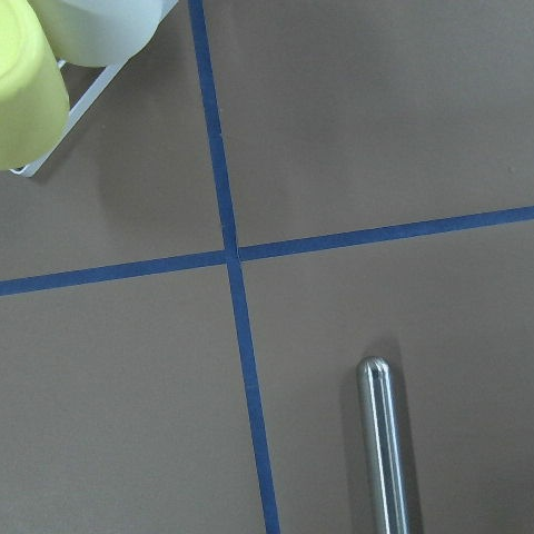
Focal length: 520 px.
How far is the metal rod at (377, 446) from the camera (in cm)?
35.8
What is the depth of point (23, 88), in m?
0.217
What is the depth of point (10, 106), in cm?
22.0
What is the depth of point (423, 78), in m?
0.366
